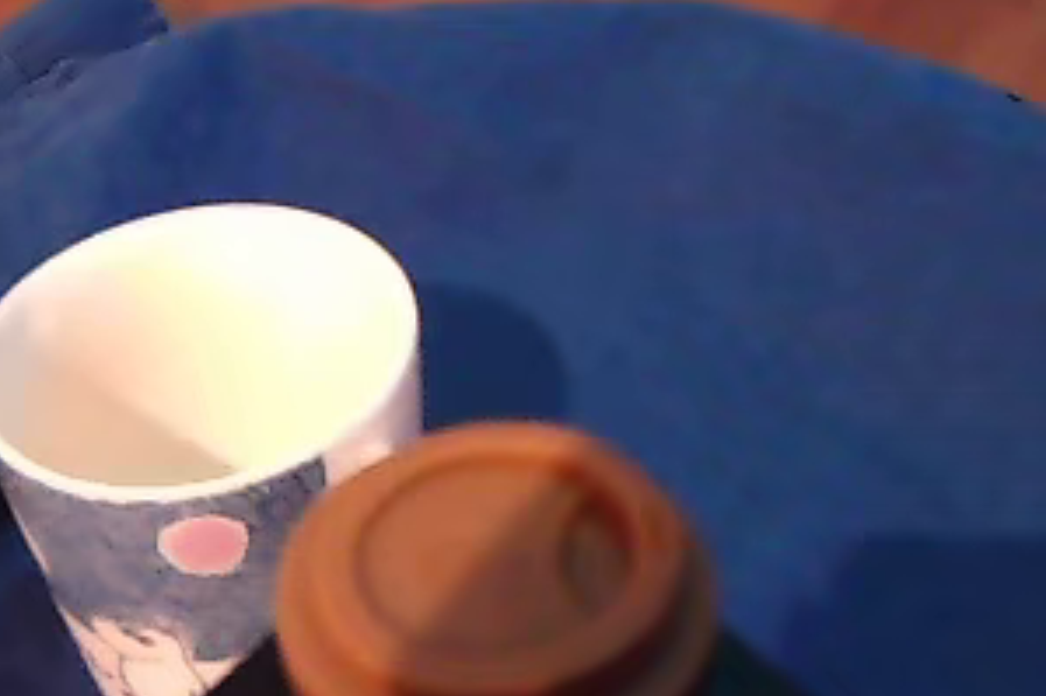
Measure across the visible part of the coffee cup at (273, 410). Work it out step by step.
Physical size ≈ 7.6 cm
Edges: (26, 535), (417, 339)
Size in pixels = √((417 − 26)² + (535 − 339)²) = 437 px
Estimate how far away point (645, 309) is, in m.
0.392
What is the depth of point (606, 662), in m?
0.098
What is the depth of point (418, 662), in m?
0.099
